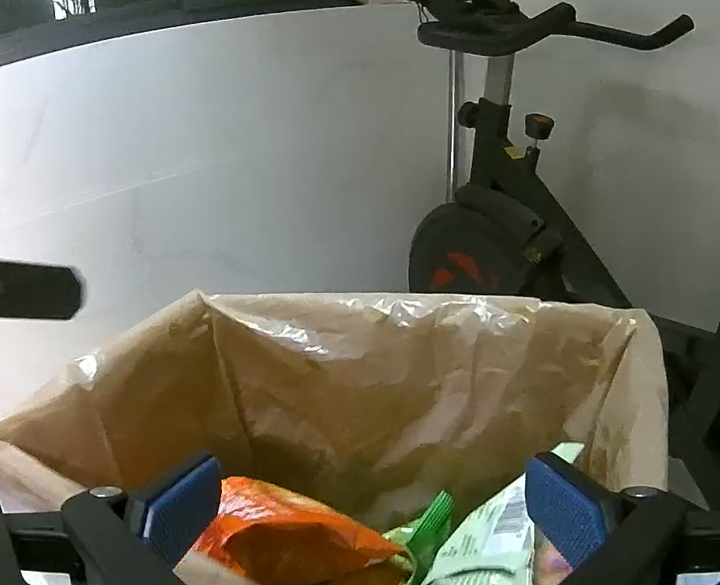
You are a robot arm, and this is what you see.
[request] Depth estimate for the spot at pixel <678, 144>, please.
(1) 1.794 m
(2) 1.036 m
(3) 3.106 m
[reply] 2
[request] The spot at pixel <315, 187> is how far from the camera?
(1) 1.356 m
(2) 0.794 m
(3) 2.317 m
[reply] 1
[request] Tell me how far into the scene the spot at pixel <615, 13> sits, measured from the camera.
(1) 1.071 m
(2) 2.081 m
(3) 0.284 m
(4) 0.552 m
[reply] 1
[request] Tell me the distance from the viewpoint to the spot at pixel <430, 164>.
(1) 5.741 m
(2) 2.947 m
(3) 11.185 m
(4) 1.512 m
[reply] 4
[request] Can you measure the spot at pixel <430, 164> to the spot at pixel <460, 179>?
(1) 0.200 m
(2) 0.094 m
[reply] 2
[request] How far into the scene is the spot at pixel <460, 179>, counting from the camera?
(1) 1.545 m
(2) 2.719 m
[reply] 1
